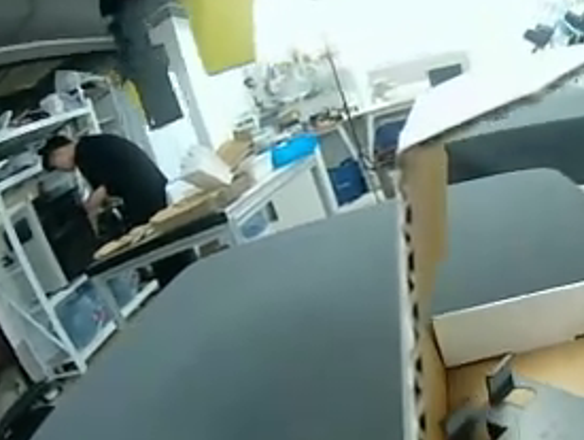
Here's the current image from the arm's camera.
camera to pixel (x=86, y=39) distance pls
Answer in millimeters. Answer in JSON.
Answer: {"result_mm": 3874}
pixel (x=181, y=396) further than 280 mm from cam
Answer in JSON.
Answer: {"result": true}
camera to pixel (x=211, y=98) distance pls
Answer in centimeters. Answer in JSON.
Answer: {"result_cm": 475.3}
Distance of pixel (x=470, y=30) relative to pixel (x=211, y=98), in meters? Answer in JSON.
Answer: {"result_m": 2.765}
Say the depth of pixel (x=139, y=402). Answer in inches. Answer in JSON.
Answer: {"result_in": 16.6}
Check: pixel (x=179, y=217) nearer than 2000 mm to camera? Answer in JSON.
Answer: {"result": true}
